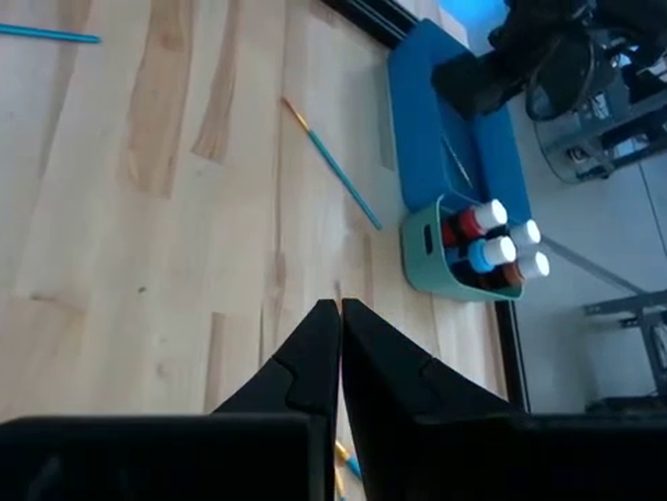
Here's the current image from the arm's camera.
Operator: depth of the point at column 284, row 291
a. 0.56 m
b. 0.39 m
Robot: b.
Operator: Out of the point at column 592, row 317 and the point at column 97, row 358, which one is the farther away?
a. the point at column 97, row 358
b. the point at column 592, row 317
Robot: b.
Operator: Say the depth of the point at column 400, row 86.
a. 0.59 m
b. 0.32 m
Robot: a.
Operator: What is the distance between the point at column 97, row 358 and the point at column 400, row 86, measured point to point?
a. 0.48 m
b. 0.22 m
Robot: a.
